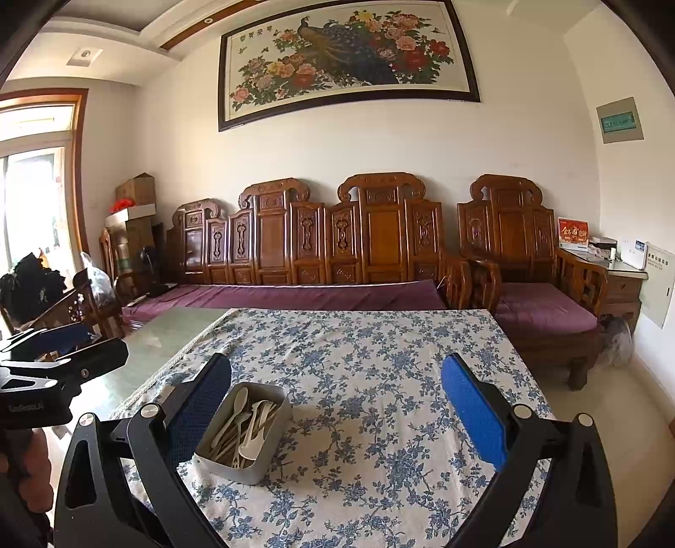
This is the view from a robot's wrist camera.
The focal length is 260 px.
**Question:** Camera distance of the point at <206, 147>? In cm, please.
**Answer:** approximately 162 cm

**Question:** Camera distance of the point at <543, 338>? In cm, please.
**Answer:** approximately 80 cm

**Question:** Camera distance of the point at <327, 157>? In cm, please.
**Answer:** approximately 149 cm

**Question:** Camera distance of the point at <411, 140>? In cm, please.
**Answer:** approximately 134 cm

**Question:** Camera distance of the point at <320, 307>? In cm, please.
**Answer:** approximately 123 cm

